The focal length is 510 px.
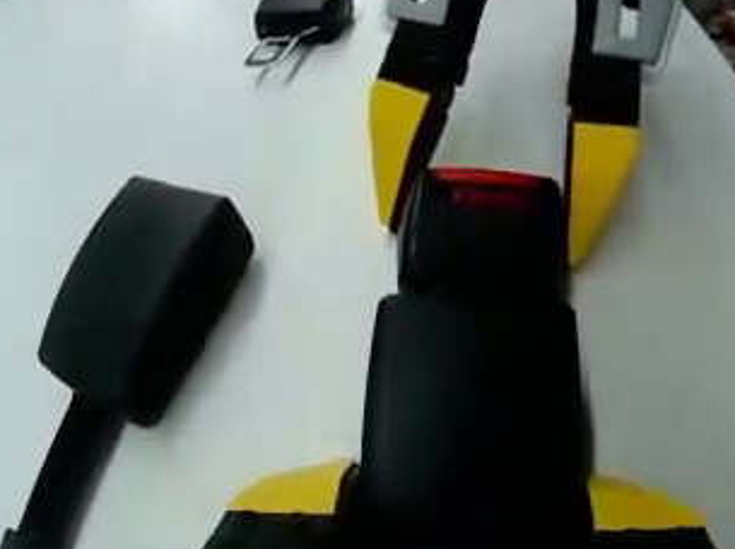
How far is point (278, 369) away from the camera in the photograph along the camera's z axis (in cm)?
15.0

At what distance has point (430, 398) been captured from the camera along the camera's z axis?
10.5 centimetres

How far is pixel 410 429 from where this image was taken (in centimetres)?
10.3

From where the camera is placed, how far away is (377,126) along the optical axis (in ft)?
0.535

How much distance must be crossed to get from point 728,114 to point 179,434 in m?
0.272

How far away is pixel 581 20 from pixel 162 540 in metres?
0.205

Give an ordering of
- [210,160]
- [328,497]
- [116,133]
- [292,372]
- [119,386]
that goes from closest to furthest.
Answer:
[328,497] < [119,386] < [292,372] < [210,160] < [116,133]

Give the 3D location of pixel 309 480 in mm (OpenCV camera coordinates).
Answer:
(-13, 42, 100)

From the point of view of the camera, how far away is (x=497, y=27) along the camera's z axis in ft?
0.850

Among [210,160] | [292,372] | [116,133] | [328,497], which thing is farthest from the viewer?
[116,133]

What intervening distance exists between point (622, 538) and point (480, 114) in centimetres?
18.1

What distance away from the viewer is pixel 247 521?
0.280ft

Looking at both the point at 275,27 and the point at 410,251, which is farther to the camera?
the point at 275,27

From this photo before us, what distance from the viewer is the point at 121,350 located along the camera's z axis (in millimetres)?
131

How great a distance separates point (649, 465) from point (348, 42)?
249 mm

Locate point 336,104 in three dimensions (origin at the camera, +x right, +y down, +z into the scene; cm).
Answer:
(-1.6, -7.7, 22.6)

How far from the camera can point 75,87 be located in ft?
0.917

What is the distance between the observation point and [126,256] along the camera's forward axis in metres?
0.145

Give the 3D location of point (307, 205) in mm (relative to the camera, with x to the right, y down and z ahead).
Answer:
(-23, -25, 189)

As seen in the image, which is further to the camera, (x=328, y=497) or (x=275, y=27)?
(x=275, y=27)

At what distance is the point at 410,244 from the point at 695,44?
243 mm

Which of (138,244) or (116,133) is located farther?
(116,133)

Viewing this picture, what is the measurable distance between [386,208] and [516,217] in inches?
1.88
